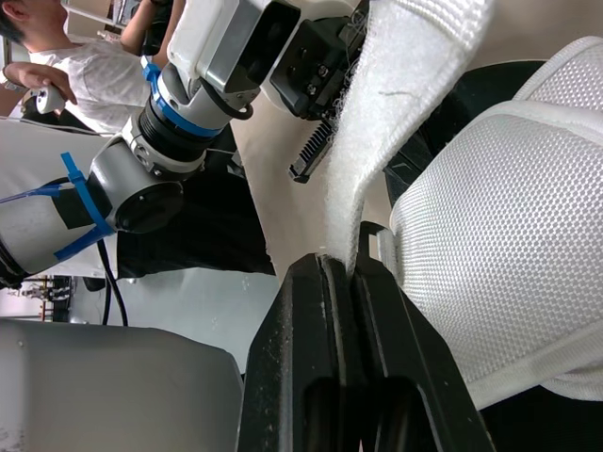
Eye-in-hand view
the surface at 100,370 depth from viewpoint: 0.280 metres
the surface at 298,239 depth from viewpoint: 0.307 metres
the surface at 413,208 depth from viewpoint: 0.160 metres
